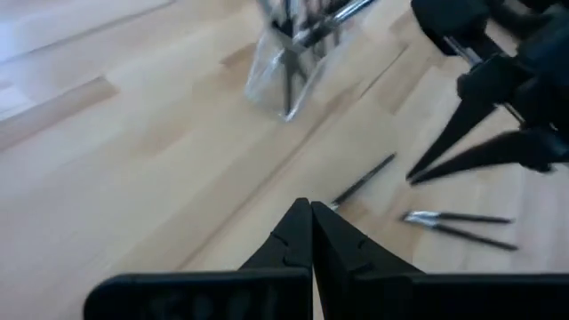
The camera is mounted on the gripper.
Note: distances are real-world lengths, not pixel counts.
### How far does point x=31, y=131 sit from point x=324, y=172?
9.3 inches.

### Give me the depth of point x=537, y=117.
6.5 inches.

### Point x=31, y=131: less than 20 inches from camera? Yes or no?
Yes.

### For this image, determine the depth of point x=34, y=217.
7.3 inches.

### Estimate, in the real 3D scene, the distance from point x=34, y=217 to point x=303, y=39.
9.7 inches.

